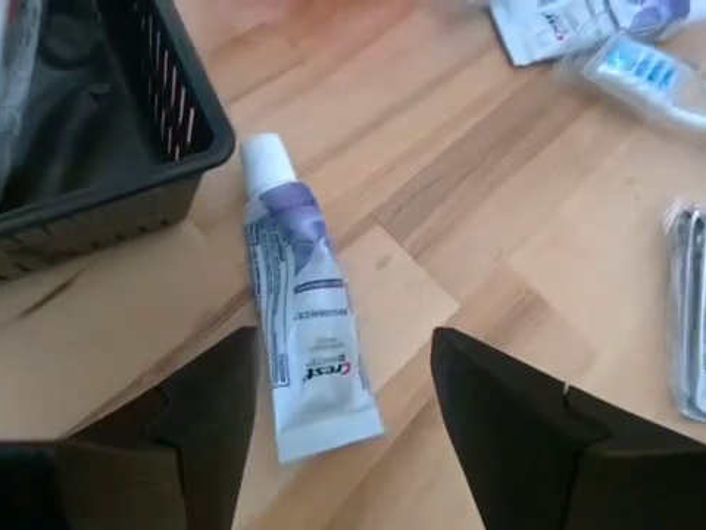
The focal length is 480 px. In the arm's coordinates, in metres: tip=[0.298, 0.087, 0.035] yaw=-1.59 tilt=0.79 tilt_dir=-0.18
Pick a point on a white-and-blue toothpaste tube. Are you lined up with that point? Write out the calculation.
White-and-blue toothpaste tube: at (322, 396)
Going straight down, the gripper lands at: (325, 378)
Error right in the image ≈ -0.001 m
Error up in the image ≈ -0.004 m
Image right, in the arm's axes = (cos(yaw), sin(yaw)) = (cos(-1.59), sin(-1.59)) = (-0.019, -1.000)
Image up, in the arm's axes = (-sin(yaw), cos(yaw)) = (1.000, -0.019)
Move = error right × image right + error up × image up = -0.001 × (-0.019, -1.000) + (-0.004) × (1.000, -0.019) = (-0.004, 0.001) m
Goal = tip + move = (0.298, 0.087) + (-0.004, 0.001) = (0.294, 0.088) m
Length of the move = √((-0.004)² + 0.001²) = 0.004 m
Lined up (within 0.02 m)? 0.004 < 0.02, so yes
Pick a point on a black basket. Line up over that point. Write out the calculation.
Black basket: at (55, 225)
Going straight down, the gripper lands at: (325, 378)
Error right in the image ≈ -0.070 m
Error up in the image ≈ 0.027 m
Image right, in the arm's axes = (cos(yaw), sin(yaw)) = (cos(-1.59), sin(-1.59)) = (-0.019, -1.000)
Image up, in the arm's axes = (-sin(yaw), cos(yaw)) = (1.000, -0.019)
Move = error right × image right + error up × image up = -0.070 × (-0.019, -1.000) + 0.027 × (1.000, -0.019) = (0.028, 0.069) m
Goal = tip + move = (0.298, 0.087) + (0.028, 0.069) = (0.326, 0.156) m
Length of the move = √(0.028² + 0.069²) = 0.074 m
Lined up before moving (within 0.02 m)? 0.074 ≥ 0.02, so no
